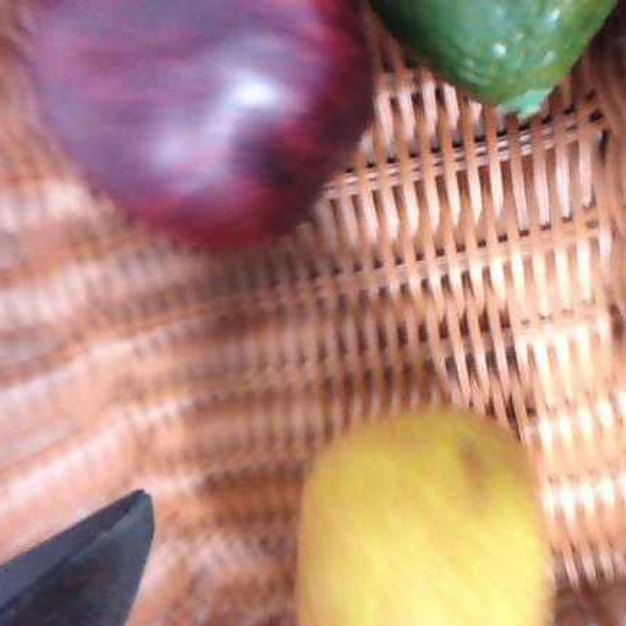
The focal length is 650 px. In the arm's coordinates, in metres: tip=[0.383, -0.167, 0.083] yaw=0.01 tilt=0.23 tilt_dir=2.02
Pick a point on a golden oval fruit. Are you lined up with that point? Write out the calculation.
Golden oval fruit: pixel (424, 554)
Going straight down, the gripper lands at: (407, 490)
Gap right in the picture ≈ 0.004 m
Gap up in the picture ≈ -0.013 m
Picture right, in the arm's axes = (cos(yaw), sin(yaw)) = (cos(0.01), sin(0.01)) = (1.000, 0.010)
Picture up, in the arm's axes = (-sin(yaw), cos(yaw)) = (-0.010, 1.000)
Move = gap right · picture right + gap up · picture up = 0.004 · (1.000, 0.010) + (-0.013) · (-0.010, 1.000) = (0.004, -0.013) m
Target = tip + move = (0.383, -0.167) + (0.004, -0.013) = (0.387, -0.180) m
Distance to move = √(0.004² + (-0.013)²) = 0.014 m
Lined up (within 0.02 m)? 0.014 < 0.02, so yes
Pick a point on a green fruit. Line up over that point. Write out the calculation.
Green fruit: pixel (504, 35)
Going straight down, the gripper lands at: (407, 490)
Gap right in the picture ≈ 0.017 m
Gap up in the picture ≈ 0.083 m
Picture right, in the arm's axes = (cos(yaw), sin(yaw)) = (cos(0.01), sin(0.01)) = (1.000, 0.010)
Picture up, in the arm's axes = (-sin(yaw), cos(yaw)) = (-0.010, 1.000)
Move = gap right · picture right + gap up · picture up = 0.017 · (1.000, 0.010) + 0.083 · (-0.010, 1.000) = (0.016, 0.083) m
Target = tip + move = (0.383, -0.167) + (0.016, 0.083) = (0.399, -0.084) m
Distance to move = √(0.016² + 0.083²) = 0.085 m
Lined up before moving (within 0.02 m)? 0.085 ≥ 0.02, so no
